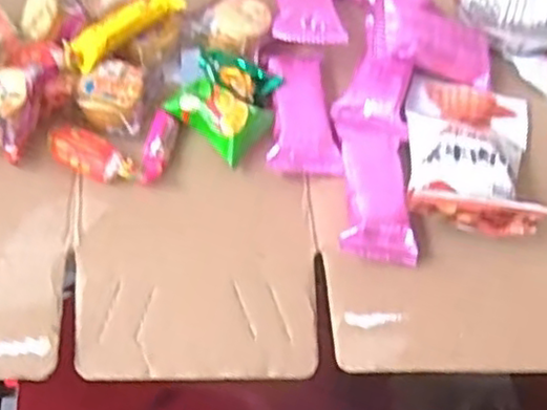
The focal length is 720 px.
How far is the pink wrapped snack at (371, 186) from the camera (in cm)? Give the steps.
Edge pixels: (375, 129), (380, 262)
Real span ≈ 7.9 cm
Span in the image = sqrt((380 - 375)^2 + (262 - 129)^2) = 133 px
Distance = focal length * real span / span in the image = 720 * 7.9 / 133 = 42.8 cm
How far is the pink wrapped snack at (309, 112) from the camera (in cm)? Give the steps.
Edge pixels: (300, 47), (300, 176)
Real span ≈ 8.0 cm
Span in the image = 176 - 47 = 129 px
Distance = focal length * real span / span in the image = 720 * 8.0 / 129 = 44.7 cm
